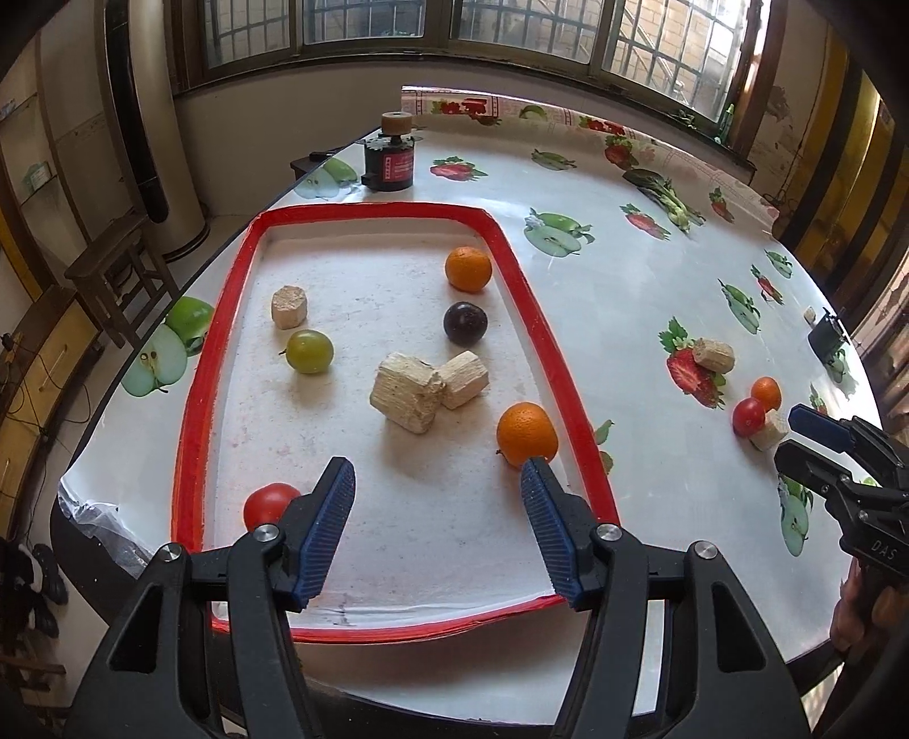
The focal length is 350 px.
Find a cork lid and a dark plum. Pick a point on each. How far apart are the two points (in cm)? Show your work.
Cork lid: at (397, 122), depth ≈ 30.0 cm
Dark plum: at (465, 323), depth ≈ 21.5 cm
Difference across the image ≈ 24.1 cm
Depth difference = 30.0 - 21.5 = 8.5 cm
Distance = sqrt(difference across the image^2 + depth difference^2) = sqrt(24.1^2 + 8.5^2) = 25.6 cm
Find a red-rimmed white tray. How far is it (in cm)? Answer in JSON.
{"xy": [194, 398], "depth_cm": 15.0}
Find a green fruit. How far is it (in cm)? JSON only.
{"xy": [308, 351], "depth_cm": 18.7}
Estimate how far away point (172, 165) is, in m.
1.132
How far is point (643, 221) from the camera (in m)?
0.387
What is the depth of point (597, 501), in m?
0.157
